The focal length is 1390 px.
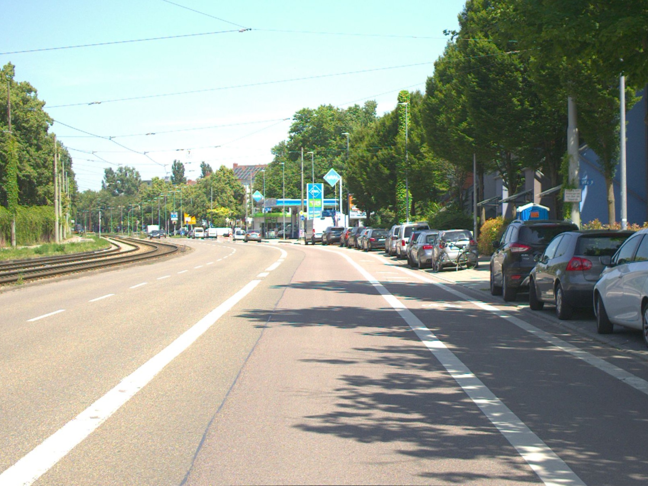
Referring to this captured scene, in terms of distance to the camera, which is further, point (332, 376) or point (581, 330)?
point (581, 330)

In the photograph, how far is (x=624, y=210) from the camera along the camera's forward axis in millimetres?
47153

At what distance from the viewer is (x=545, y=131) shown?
55199 mm

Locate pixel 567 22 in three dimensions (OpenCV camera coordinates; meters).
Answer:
(4.86, -4.36, 27.66)

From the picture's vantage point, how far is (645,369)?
51.9 ft

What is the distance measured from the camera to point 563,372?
50.3ft

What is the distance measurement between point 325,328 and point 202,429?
10.2 meters

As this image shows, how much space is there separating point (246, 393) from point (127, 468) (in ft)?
13.0

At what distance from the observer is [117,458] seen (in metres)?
9.08

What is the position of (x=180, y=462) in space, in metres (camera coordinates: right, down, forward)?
(-0.93, 1.41, 8.97)

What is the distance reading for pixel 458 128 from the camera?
77390mm

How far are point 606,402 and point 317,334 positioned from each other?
739 centimetres

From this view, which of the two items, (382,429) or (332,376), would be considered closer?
(382,429)

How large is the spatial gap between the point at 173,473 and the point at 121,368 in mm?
6471

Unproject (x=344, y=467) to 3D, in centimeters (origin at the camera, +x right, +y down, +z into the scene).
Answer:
(13, 144, 896)

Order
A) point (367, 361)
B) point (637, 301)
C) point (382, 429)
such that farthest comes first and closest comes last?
point (637, 301) > point (367, 361) > point (382, 429)

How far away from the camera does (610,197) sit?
50.5 meters

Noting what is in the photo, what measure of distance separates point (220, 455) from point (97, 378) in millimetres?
4927

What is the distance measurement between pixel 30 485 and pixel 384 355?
9058 millimetres

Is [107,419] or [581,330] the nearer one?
[107,419]

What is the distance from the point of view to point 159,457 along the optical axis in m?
9.10

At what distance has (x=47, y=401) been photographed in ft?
40.0

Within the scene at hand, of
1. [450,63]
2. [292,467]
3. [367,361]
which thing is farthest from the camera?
[450,63]
